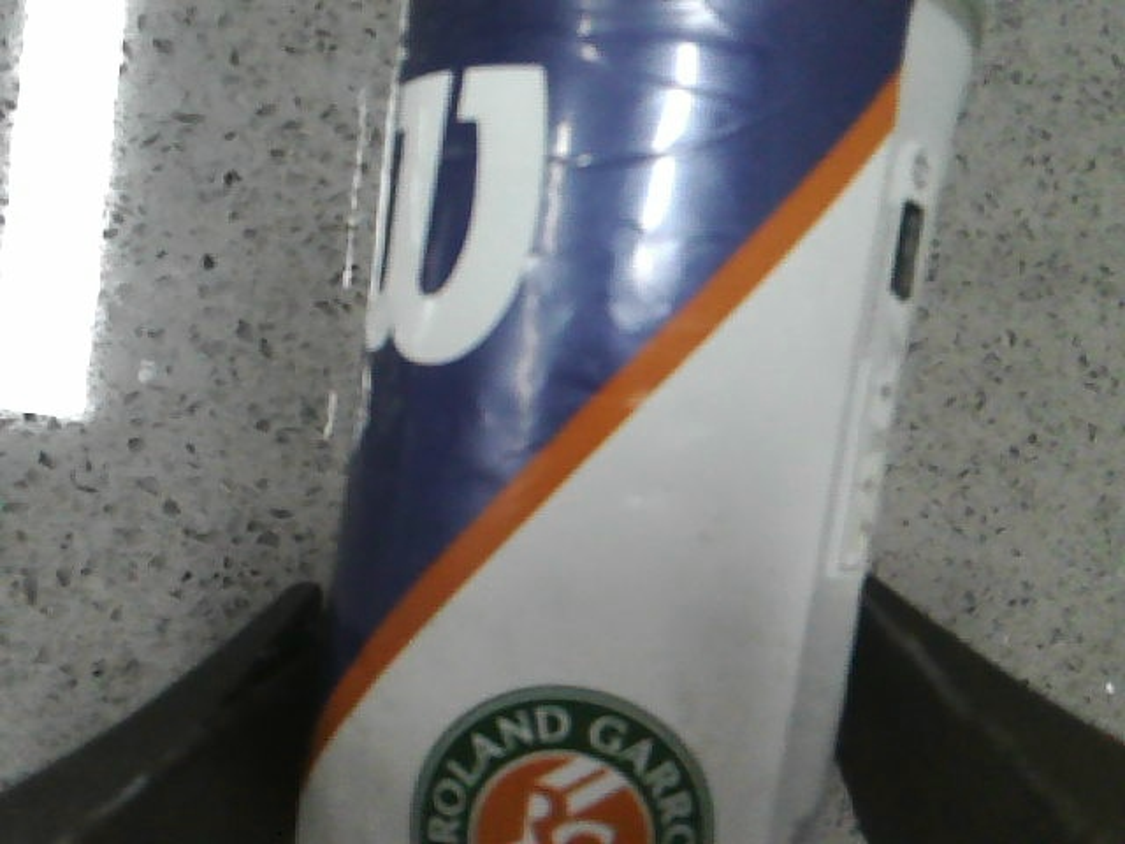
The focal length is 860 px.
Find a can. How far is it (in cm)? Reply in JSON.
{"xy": [658, 210], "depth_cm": 7.3}
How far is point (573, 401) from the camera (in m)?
0.073
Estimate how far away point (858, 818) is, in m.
0.065
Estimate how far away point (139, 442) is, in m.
0.133
